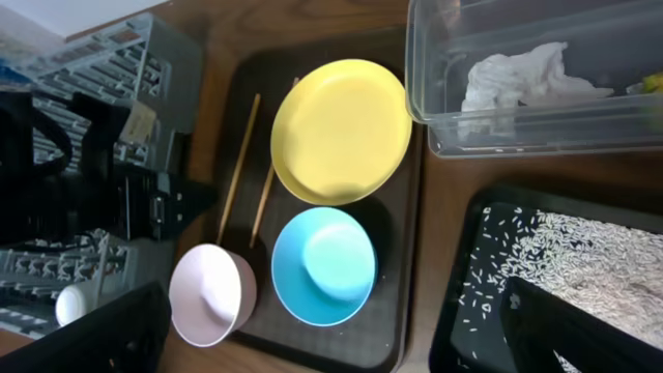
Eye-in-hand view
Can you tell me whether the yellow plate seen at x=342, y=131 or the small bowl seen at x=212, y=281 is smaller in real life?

The small bowl.

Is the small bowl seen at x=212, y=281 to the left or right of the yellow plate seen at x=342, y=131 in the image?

Left.

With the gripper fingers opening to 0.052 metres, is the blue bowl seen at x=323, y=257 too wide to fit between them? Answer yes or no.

Yes.

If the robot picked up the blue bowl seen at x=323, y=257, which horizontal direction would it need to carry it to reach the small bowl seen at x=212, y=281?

Left.

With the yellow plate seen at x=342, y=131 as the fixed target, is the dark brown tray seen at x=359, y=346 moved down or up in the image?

Up.

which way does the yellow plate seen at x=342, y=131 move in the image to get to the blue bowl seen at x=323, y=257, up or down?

Down.

